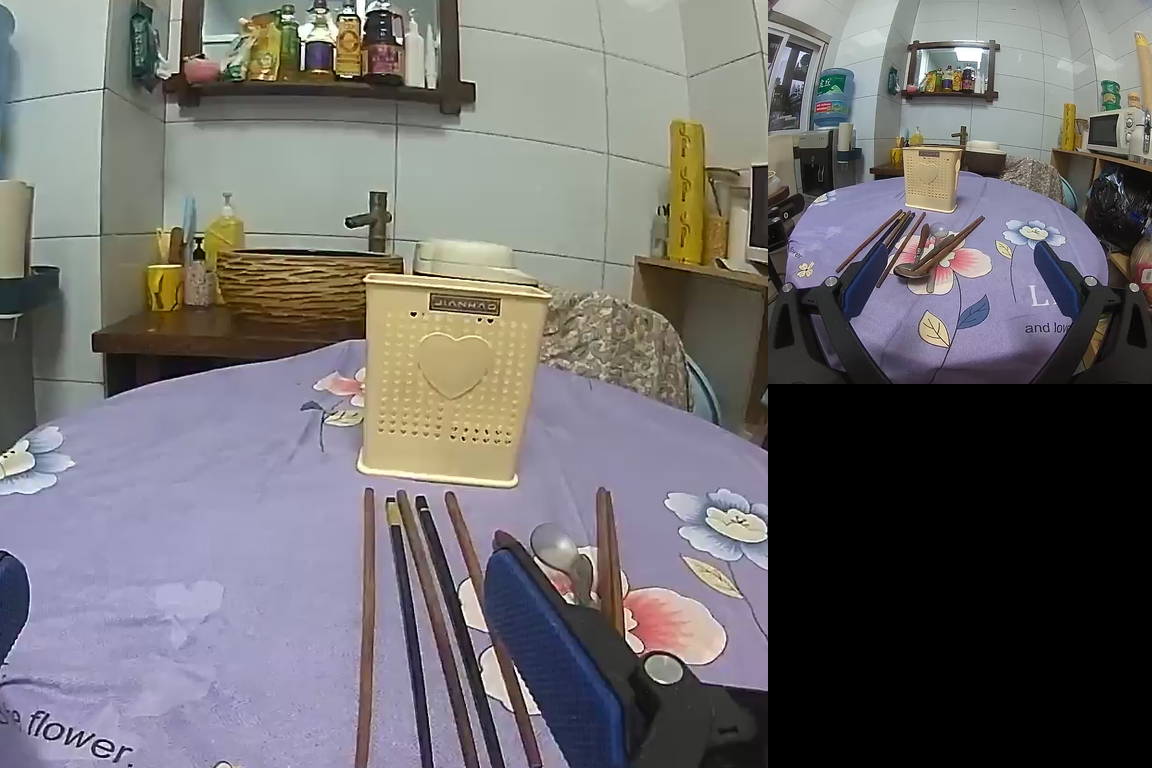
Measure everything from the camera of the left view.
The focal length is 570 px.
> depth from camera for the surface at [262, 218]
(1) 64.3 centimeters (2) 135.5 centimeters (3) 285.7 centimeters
2
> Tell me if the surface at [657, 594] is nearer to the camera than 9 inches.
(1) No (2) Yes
1
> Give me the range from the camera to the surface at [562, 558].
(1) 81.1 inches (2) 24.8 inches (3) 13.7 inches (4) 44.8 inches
3
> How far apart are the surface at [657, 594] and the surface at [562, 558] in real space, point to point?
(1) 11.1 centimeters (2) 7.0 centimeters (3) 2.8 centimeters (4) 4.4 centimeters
2
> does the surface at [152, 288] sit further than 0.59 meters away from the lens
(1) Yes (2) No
1
